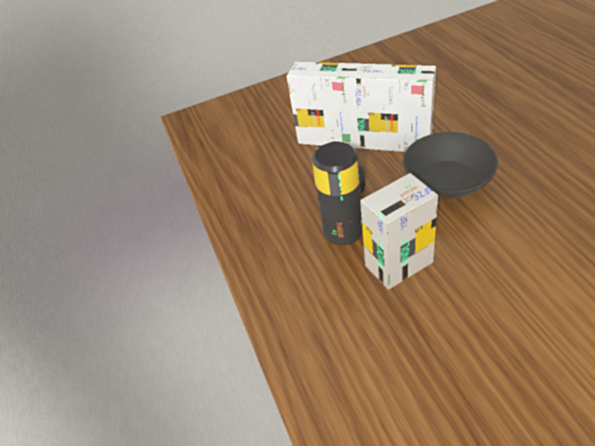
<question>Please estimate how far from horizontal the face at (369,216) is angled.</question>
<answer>90 degrees.</answer>
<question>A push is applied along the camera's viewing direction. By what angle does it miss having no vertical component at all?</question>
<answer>46 degrees.</answer>
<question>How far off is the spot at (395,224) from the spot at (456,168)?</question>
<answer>9.3 in.</answer>
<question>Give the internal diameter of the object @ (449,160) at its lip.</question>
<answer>4.7 in.</answer>
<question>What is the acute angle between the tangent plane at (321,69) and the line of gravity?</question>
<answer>90 degrees.</answer>
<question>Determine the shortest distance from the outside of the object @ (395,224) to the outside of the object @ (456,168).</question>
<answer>2.3 in.</answer>
